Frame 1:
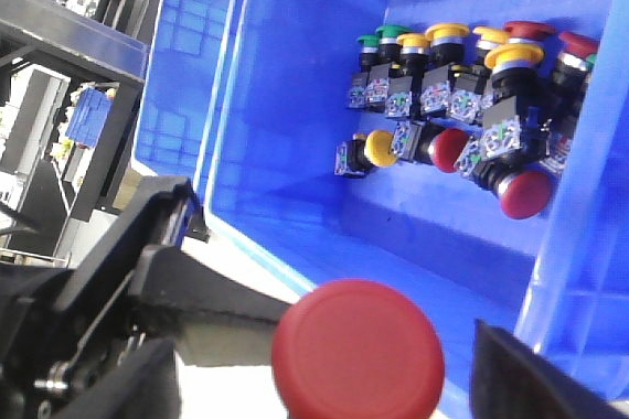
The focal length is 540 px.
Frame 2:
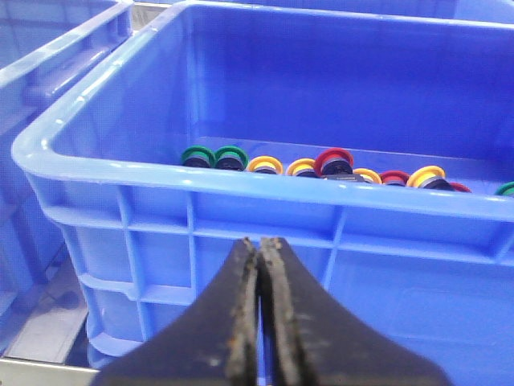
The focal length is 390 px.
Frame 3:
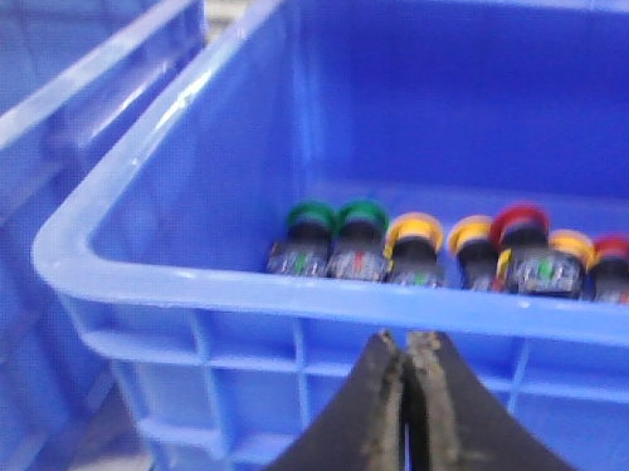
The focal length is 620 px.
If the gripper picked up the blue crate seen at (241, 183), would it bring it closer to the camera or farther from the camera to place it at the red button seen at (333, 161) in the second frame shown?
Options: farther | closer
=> farther
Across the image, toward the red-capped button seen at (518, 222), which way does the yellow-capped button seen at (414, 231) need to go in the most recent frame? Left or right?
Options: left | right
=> right
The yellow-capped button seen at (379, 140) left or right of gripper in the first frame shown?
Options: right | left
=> right
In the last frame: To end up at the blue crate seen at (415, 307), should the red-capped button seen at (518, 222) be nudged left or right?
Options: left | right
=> left
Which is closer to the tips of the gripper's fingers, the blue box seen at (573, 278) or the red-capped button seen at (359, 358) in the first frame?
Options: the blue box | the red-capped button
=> the red-capped button
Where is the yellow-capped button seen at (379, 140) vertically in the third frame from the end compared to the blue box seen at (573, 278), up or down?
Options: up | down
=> up
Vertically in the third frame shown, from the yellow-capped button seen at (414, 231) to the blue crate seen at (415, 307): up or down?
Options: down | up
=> down
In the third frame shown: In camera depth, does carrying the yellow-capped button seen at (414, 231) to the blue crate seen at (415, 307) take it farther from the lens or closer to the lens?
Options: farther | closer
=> closer
